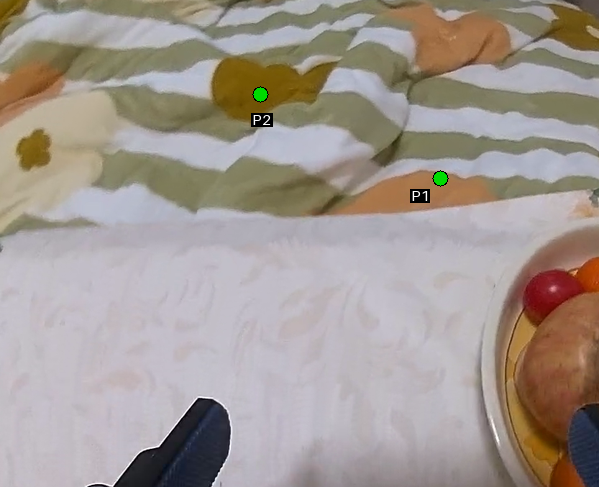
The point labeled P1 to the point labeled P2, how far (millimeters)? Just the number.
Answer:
277
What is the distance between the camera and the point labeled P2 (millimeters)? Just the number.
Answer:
594
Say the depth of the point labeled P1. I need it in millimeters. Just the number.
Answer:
488
